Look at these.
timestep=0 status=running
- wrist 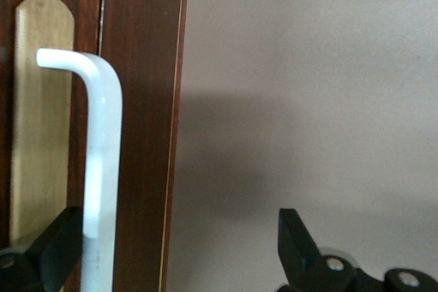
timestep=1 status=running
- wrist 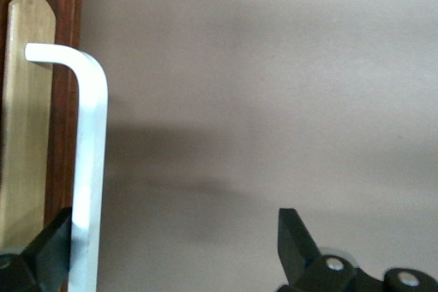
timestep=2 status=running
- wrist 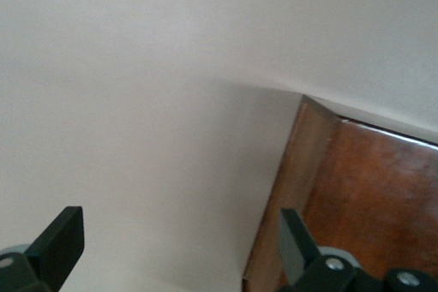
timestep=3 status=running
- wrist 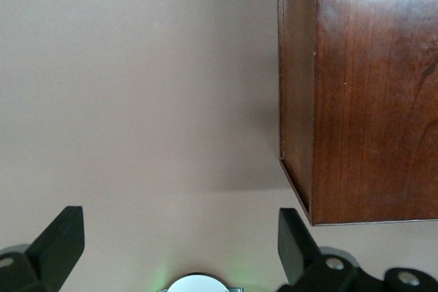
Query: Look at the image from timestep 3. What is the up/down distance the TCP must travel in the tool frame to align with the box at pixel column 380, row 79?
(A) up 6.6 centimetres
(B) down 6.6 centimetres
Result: (A)
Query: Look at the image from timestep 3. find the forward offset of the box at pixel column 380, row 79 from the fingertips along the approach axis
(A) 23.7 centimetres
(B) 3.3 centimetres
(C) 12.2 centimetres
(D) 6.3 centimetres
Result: (A)
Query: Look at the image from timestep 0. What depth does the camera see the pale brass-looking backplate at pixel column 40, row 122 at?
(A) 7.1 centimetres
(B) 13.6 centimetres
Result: (B)
